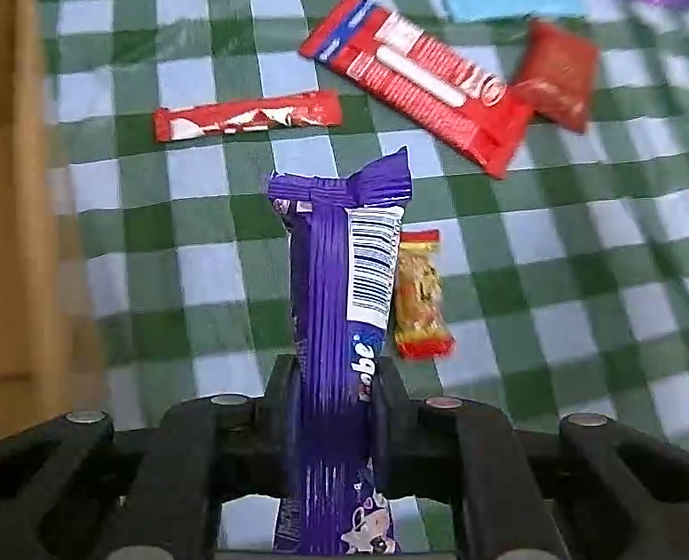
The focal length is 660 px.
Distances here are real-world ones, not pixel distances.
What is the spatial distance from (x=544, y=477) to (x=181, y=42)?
1.121 ft

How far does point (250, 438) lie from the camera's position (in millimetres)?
101

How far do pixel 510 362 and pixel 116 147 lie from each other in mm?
237

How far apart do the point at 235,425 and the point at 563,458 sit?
0.05 metres

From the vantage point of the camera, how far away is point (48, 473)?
3.02 inches

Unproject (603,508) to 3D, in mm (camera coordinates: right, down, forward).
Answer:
(33, 30, 76)

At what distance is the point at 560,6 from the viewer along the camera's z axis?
0.43 meters

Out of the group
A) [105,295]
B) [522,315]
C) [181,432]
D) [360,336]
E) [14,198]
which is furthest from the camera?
[522,315]

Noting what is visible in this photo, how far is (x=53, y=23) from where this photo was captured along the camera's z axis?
35.3cm

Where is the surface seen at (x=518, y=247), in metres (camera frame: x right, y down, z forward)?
(0.097, -0.017, 0.359)

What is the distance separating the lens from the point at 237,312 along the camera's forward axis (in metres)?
0.32

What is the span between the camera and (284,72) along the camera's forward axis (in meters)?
0.37

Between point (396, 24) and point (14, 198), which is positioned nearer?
point (14, 198)

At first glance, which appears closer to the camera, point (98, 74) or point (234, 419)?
point (234, 419)

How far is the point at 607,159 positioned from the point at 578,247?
7.2 cm

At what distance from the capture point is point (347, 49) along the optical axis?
1.221ft

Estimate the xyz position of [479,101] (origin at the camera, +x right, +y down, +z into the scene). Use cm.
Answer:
(8.1, -10.6, 37.9)

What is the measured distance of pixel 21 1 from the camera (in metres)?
0.21

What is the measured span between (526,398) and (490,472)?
25.8cm

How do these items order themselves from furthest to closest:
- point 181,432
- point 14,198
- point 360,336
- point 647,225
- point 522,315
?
point 647,225 > point 522,315 > point 14,198 > point 360,336 > point 181,432

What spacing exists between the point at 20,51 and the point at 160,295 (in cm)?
14.2

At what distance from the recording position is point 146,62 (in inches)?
13.95

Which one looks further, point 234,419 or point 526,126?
point 526,126
